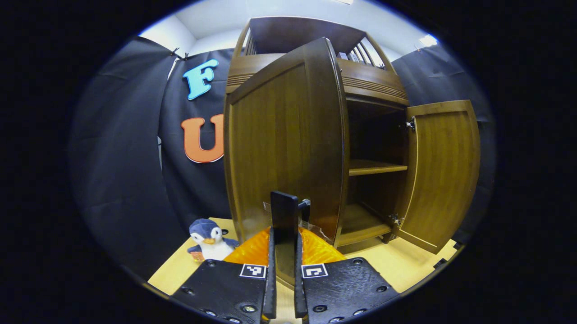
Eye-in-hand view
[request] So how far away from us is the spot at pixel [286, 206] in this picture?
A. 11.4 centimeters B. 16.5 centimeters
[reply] A
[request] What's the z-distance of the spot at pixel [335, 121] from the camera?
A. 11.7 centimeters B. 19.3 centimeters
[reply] A
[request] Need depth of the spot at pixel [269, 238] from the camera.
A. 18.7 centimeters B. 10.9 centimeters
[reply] B
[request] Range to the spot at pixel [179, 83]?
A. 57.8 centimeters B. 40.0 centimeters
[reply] A
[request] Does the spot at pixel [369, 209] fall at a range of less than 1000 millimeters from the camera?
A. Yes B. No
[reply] A
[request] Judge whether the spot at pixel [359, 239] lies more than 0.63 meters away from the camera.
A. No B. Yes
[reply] A
